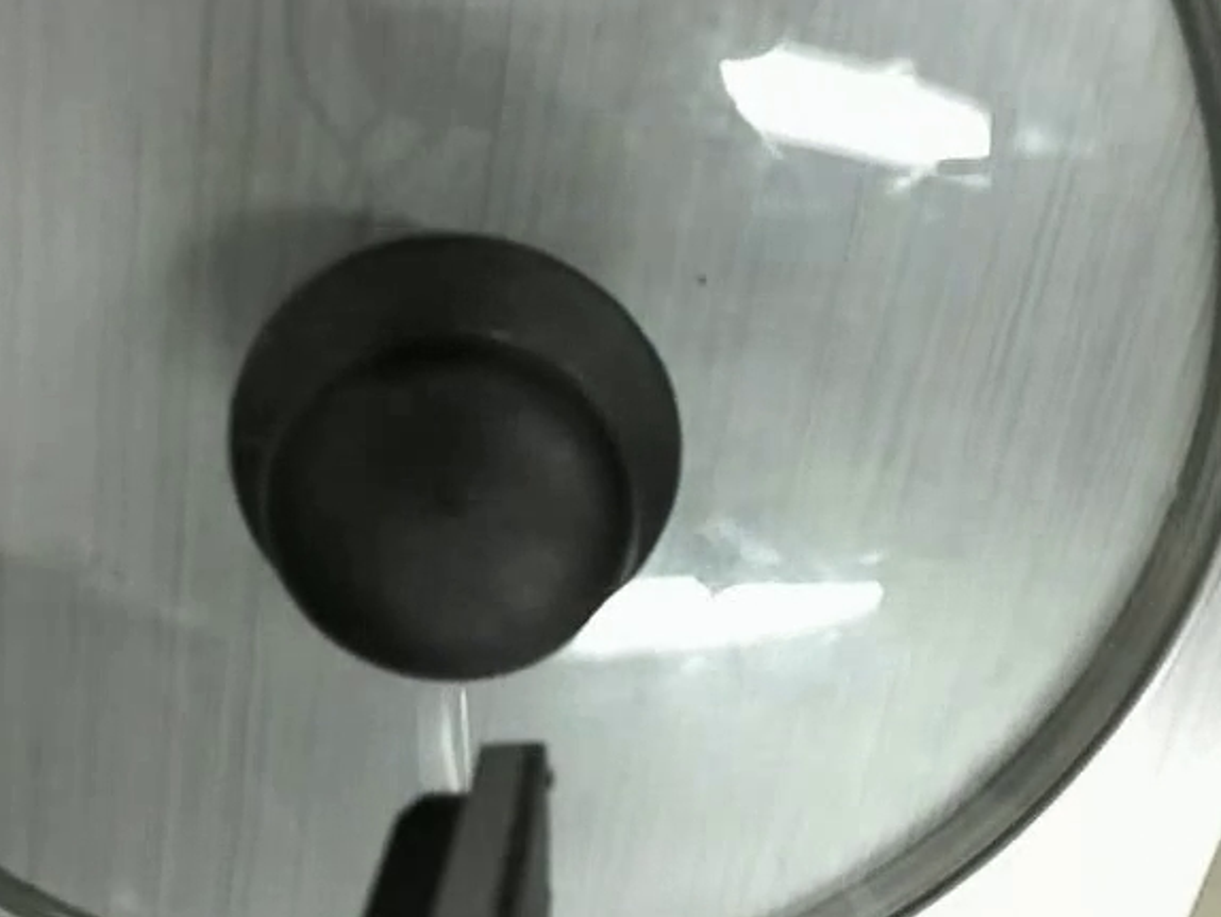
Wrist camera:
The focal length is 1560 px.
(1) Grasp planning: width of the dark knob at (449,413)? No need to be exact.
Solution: I'd estimate 6 centimetres.
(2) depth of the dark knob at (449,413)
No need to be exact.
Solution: Its depth is about 19 centimetres.
